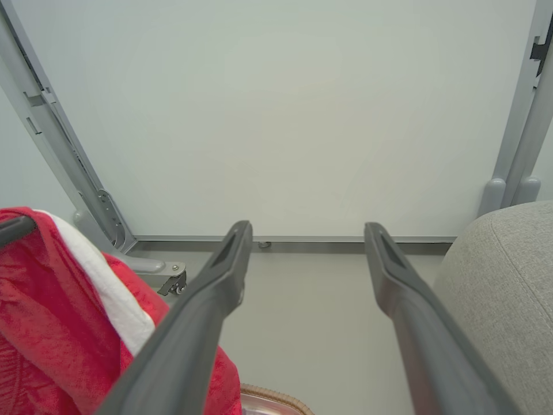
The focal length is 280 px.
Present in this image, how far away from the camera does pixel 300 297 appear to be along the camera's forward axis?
67.1 centimetres

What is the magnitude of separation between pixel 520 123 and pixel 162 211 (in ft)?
2.749

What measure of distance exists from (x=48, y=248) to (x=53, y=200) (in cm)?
55.1

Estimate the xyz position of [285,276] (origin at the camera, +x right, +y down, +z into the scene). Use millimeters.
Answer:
(25, 180, 738)

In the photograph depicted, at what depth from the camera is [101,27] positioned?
0.548 meters

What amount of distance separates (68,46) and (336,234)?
70.9 cm

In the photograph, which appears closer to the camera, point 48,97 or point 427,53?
point 427,53

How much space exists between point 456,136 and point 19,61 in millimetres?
881

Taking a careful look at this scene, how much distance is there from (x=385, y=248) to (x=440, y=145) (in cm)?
54.9

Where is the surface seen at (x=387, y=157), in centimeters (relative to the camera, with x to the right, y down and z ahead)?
(23.3, -10.5, 57.2)

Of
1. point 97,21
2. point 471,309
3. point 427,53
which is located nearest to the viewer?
point 471,309

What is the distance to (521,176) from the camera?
1.737 ft

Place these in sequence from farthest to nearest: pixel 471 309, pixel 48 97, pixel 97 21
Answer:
pixel 48 97 → pixel 97 21 → pixel 471 309

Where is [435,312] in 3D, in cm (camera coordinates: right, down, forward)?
(3.9, 2.6, 6.6)

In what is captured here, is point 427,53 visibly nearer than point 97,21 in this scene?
Yes

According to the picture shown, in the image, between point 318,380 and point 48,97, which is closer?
point 318,380

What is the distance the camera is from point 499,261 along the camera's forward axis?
0.279 metres

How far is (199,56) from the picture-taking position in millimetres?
542

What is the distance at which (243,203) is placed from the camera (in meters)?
0.715

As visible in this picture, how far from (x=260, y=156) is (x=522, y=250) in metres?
0.492

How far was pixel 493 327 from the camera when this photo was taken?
0.826ft

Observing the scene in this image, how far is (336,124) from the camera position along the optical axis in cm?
55.9

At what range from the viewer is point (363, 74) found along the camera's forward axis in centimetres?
49.9
